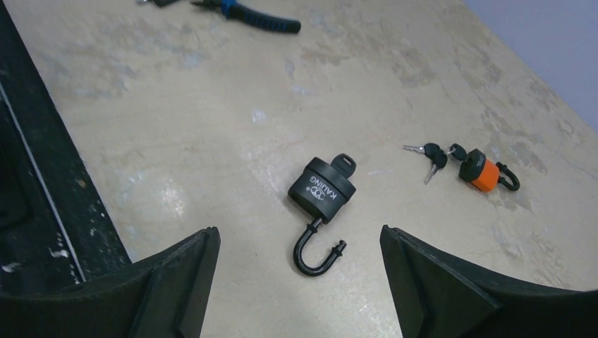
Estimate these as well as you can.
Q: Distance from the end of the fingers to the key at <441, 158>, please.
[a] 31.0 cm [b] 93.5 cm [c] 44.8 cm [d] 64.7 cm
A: [a]
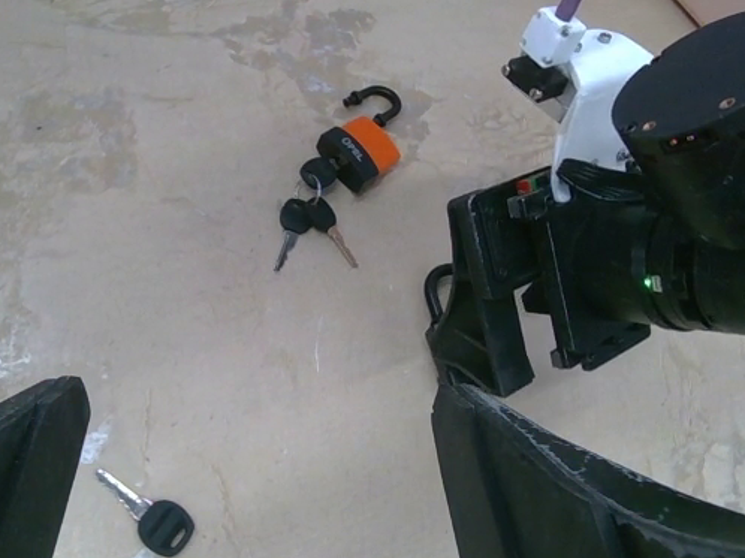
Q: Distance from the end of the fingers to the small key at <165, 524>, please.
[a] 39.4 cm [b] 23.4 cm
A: [b]
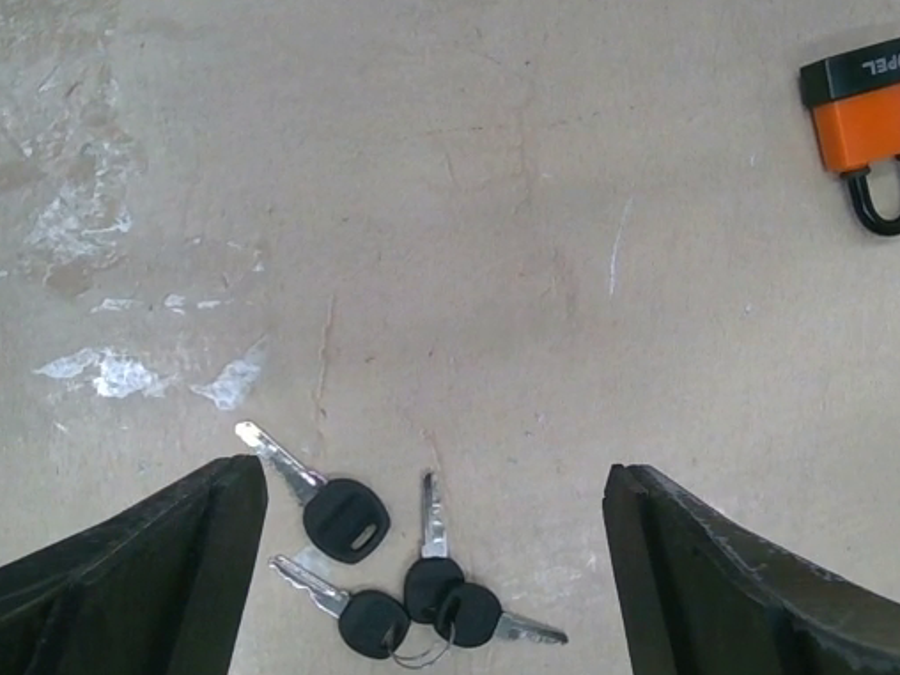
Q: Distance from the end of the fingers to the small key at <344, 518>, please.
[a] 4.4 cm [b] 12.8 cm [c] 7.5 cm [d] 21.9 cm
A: [b]
